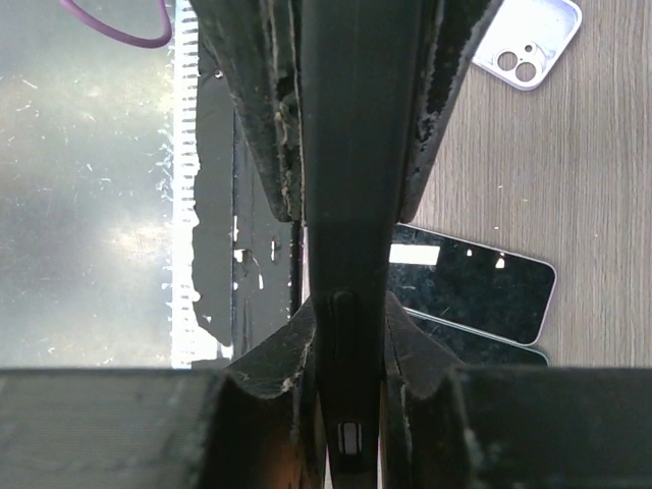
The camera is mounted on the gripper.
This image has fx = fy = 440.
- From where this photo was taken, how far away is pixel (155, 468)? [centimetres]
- About 3.5 cm
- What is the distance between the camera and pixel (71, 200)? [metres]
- About 0.495 m
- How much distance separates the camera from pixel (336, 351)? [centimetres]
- About 8.4 cm
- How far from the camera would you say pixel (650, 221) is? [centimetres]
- About 32.4 cm
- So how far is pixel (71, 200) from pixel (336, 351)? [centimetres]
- About 49.7 cm
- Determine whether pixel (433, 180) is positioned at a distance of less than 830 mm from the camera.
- Yes
